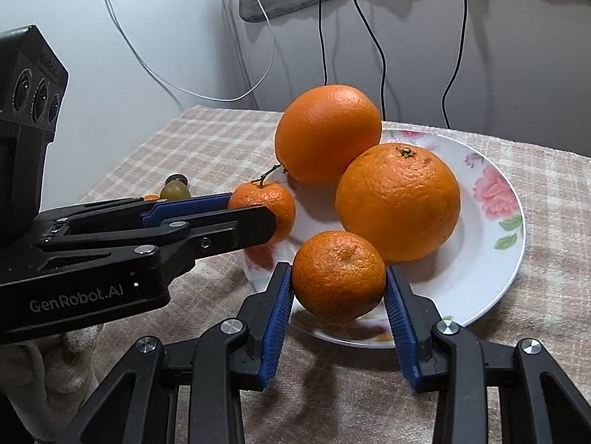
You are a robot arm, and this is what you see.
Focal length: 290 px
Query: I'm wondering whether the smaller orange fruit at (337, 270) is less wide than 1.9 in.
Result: yep
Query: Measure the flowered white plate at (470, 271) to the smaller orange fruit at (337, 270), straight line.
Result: I'd say 0.085 m.
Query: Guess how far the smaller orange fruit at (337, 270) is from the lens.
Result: Around 0.105 m.
